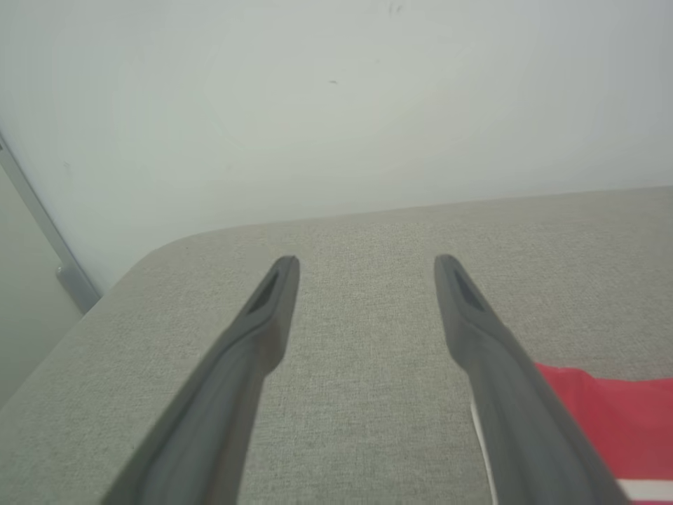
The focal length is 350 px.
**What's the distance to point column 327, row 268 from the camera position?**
It's about 37.5 centimetres away.

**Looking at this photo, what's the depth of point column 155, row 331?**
I'd estimate 34.8 centimetres.

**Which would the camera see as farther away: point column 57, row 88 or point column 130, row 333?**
Point column 57, row 88 is deeper.

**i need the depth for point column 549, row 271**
30.1 centimetres or so.

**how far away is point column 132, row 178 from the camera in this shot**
Point column 132, row 178 sits about 70.0 centimetres away.

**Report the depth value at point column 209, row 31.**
Around 54.0 centimetres.

